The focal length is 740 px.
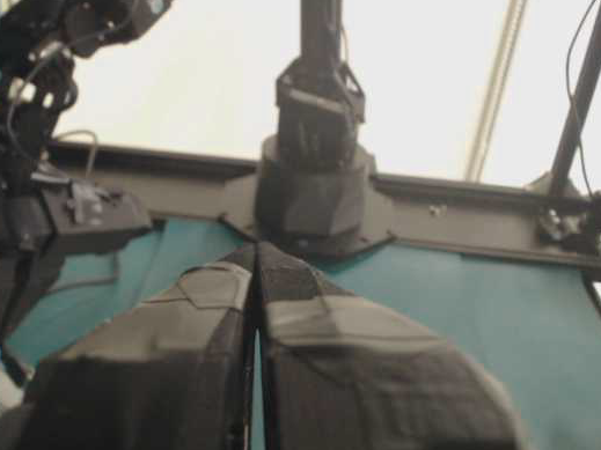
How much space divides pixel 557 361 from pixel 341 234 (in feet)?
0.830

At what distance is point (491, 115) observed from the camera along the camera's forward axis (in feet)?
4.936

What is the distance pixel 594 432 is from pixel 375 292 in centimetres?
23.3

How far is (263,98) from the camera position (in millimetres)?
1513

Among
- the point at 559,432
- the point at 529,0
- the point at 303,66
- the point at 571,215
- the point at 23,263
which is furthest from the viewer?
the point at 529,0

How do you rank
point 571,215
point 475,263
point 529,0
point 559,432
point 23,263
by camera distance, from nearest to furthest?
point 23,263 → point 559,432 → point 475,263 → point 571,215 → point 529,0

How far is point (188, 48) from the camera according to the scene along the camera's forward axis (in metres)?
1.467

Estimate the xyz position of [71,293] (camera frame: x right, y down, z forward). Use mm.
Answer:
(-217, 64, 704)

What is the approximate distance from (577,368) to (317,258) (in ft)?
0.873

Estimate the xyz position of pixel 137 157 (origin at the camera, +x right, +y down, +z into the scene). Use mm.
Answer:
(-214, -89, 974)

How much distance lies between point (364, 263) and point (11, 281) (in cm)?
40.1

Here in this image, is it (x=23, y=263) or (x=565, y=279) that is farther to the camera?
(x=565, y=279)

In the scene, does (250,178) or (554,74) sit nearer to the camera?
(250,178)

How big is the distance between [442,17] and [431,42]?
0.162 ft

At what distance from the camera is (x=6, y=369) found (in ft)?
1.800

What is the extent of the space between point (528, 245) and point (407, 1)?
69.6 centimetres

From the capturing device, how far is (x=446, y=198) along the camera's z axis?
0.973 meters

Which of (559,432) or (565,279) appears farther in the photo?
(565,279)

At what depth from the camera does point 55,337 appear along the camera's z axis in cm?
64.3

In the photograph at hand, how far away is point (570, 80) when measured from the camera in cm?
90.6

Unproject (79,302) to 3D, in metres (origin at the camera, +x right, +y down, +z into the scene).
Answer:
(-0.206, 0.072, 0.691)

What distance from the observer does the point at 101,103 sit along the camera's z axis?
153.2 centimetres

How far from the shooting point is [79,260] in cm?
75.5
